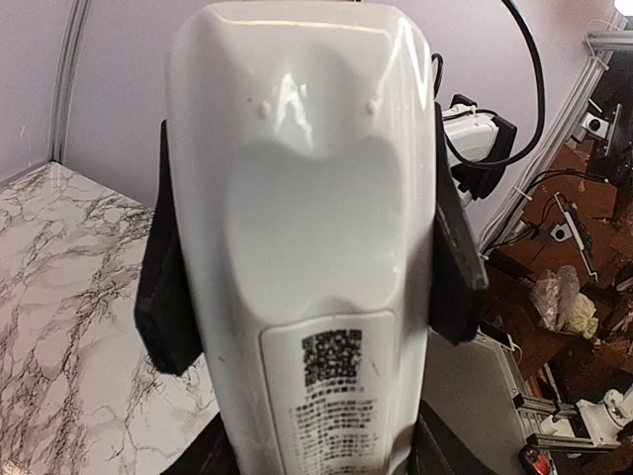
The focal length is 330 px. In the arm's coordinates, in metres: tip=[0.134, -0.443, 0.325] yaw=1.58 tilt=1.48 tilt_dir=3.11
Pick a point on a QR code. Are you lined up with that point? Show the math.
QR code: at (332, 353)
Spot straight below the gripper: (326, 418)
Error right in the image ≈ -0.017 m
Error up in the image ≈ -0.014 m, ignoring height (the point only appears above the landing spot because of the viewpoint)
Image right, in the arm's axes = (cos(yaw), sin(yaw)) = (cos(1.58), sin(1.58)) = (-0.009, 1.000)
Image up, in the arm's axes = (-sin(yaw), cos(yaw)) = (-1.000, -0.009)
Move = error right × image right + error up × image up = -0.017 × (-0.009, 1.000) + (-0.014) × (-1.000, -0.009) = (0.014, -0.017) m
Target = tip + move = (0.134, -0.443) + (0.014, -0.017) = (0.148, -0.460) m
Length of the move = √(0.014² + (-0.017)²) = 0.022 m
Lined up (within 0.02 m)? 0.022 ≥ 0.02, so no
